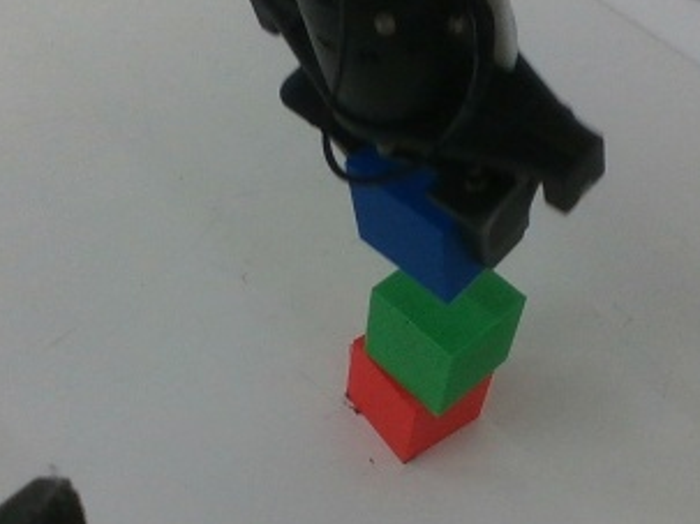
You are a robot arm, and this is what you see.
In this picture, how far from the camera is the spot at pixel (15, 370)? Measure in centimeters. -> roughly 53.4 cm
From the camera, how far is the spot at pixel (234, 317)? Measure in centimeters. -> roughly 57.0 cm
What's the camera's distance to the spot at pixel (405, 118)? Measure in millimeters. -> roughly 327 mm
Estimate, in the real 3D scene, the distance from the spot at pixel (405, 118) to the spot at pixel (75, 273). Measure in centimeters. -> roughly 30.6 cm
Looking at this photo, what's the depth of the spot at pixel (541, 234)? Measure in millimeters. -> roughly 636 mm
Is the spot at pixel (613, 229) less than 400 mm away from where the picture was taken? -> no
